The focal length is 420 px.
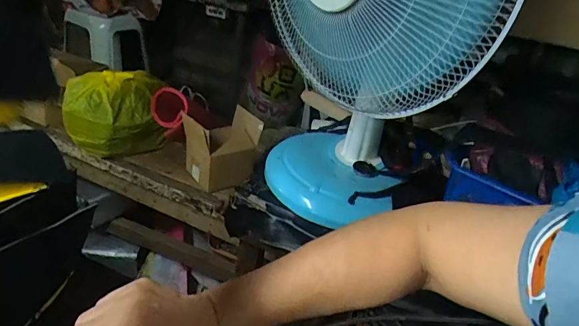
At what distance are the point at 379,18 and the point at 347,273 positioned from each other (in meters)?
0.299

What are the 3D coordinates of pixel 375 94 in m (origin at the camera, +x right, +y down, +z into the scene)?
(0.114, -0.090, 0.549)

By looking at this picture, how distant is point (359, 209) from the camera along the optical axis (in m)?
0.682

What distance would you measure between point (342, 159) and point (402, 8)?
0.376 meters

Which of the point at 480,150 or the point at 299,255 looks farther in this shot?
the point at 480,150

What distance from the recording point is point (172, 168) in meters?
1.057

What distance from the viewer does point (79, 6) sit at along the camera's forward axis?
6.183 feet

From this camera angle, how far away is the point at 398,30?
47.8 centimetres

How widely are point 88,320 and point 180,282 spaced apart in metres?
0.993

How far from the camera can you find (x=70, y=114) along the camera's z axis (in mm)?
980

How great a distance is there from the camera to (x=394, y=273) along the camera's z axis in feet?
1.174

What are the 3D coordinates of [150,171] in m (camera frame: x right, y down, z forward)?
(-0.362, 0.022, 1.077)

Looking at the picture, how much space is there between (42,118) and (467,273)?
4.019 ft

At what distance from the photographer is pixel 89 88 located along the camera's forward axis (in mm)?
994

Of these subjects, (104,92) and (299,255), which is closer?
(299,255)

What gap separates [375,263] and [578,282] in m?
0.157

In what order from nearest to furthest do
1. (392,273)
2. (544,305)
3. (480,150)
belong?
(544,305), (392,273), (480,150)

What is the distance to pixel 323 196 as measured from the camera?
687 mm

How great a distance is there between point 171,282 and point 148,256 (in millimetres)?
108

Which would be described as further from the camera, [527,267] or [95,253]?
[95,253]

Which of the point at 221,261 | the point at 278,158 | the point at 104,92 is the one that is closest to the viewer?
the point at 278,158

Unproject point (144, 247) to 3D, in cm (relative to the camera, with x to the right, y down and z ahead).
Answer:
(-43.5, 25.5, 124.8)

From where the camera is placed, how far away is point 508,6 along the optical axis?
434 mm
